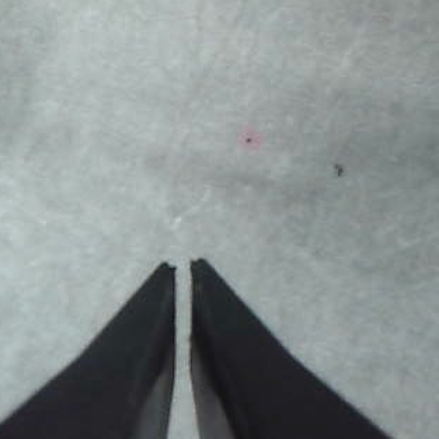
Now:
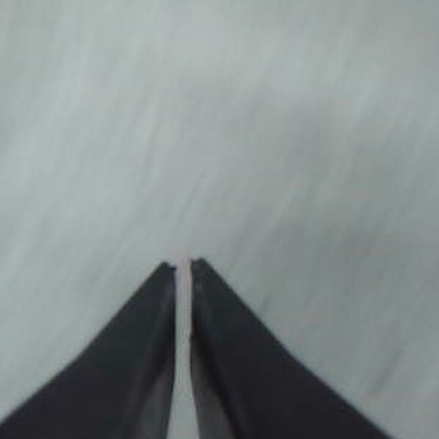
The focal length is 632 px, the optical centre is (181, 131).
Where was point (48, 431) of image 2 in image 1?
on the gripper
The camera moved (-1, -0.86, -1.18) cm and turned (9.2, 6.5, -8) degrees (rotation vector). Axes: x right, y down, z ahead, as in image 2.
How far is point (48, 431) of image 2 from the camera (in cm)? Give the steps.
Same point in image 1: it moves with the camera, so can't triangulate
Estimated depth ≈ 7.1 cm
